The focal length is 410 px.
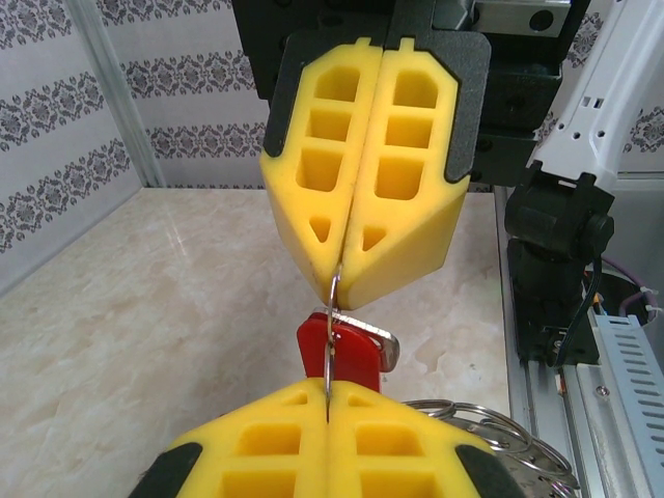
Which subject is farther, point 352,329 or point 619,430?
point 619,430

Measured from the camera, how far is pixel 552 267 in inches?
15.62

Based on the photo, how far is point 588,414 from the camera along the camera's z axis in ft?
1.116

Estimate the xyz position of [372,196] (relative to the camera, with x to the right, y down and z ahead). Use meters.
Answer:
(0.011, -0.013, 0.094)

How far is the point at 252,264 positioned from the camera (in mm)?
591

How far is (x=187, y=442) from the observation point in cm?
6.5

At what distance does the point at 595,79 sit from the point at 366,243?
0.372m

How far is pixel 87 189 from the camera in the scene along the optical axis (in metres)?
0.798

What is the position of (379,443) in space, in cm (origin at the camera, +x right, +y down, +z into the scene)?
(1.0, 3.5, 7.4)

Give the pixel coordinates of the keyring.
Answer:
[497,423]

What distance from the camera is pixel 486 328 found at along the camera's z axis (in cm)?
43.3

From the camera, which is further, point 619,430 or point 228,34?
point 228,34

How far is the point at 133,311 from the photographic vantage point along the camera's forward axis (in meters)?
0.539

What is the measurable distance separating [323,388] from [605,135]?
0.377 metres

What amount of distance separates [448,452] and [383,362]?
0.040 metres

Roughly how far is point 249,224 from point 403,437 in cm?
63.3

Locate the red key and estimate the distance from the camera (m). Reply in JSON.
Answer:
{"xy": [348, 354], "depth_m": 0.100}

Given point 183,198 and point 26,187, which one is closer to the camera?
point 26,187

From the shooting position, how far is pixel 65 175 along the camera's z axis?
753 millimetres
